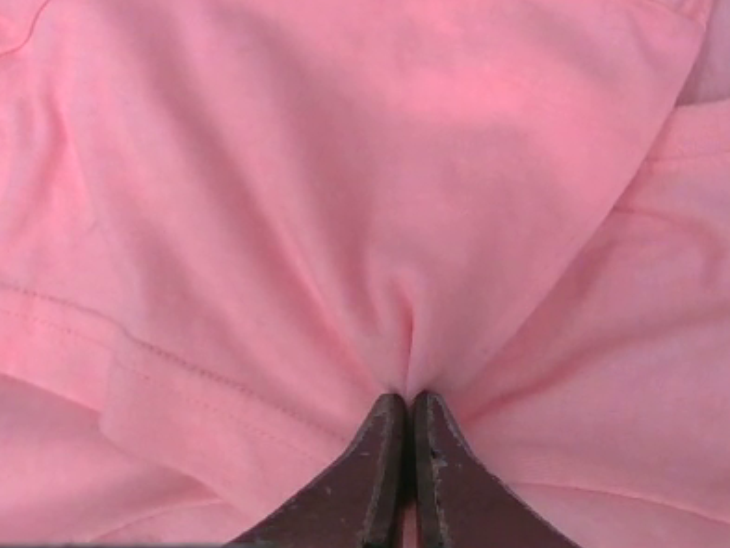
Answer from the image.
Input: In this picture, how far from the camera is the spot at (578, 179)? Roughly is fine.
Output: approximately 7 inches
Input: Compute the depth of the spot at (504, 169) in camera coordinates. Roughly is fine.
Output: approximately 7 inches
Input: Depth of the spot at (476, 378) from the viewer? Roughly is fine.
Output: approximately 7 inches
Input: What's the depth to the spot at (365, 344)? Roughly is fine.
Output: approximately 7 inches
